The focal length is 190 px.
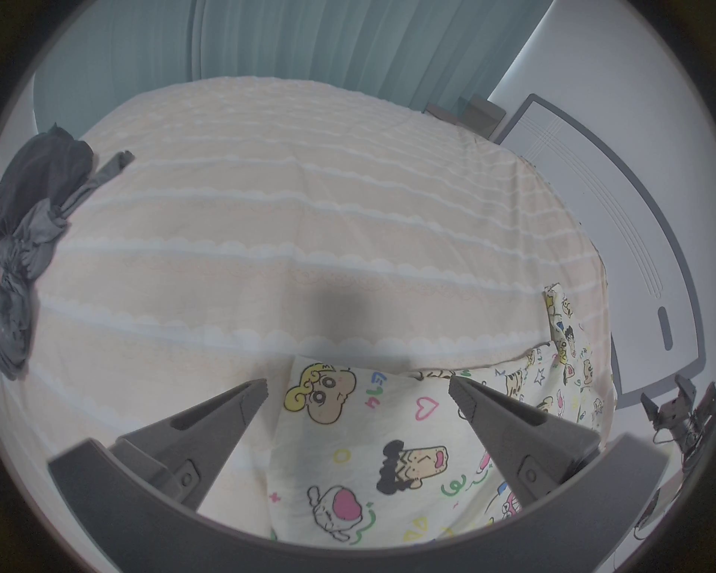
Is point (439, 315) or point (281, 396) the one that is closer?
point (281, 396)

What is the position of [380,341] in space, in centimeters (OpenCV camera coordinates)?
(1.8, 4.4, 15.0)

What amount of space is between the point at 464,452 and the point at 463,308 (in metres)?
0.14

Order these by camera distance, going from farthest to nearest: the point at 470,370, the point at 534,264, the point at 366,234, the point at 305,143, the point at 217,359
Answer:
1. the point at 534,264
2. the point at 305,143
3. the point at 366,234
4. the point at 470,370
5. the point at 217,359

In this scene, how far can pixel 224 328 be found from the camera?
0.399 feet

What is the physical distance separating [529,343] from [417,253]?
0.20 m

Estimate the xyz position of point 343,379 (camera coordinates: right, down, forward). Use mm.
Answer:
(-9, 62, 122)

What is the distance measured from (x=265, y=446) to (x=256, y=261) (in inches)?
5.49

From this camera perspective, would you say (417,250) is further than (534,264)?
No

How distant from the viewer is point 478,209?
328 mm

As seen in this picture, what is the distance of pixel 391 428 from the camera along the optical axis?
11.9 centimetres

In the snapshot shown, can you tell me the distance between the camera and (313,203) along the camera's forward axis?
8.00 inches

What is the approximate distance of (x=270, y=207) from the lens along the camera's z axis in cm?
18.4

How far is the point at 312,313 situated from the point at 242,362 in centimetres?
6.2

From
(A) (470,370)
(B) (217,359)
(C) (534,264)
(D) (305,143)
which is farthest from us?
(C) (534,264)

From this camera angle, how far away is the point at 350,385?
12.2cm

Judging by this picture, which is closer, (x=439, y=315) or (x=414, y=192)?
(x=439, y=315)

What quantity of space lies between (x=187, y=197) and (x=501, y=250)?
0.46m

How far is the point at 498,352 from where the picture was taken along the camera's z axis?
0.17 metres

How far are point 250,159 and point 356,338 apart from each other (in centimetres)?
26.7

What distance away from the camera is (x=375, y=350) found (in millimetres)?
145

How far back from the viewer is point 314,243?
178 millimetres

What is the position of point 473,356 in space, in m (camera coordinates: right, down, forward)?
(0.113, 0.068, 0.164)
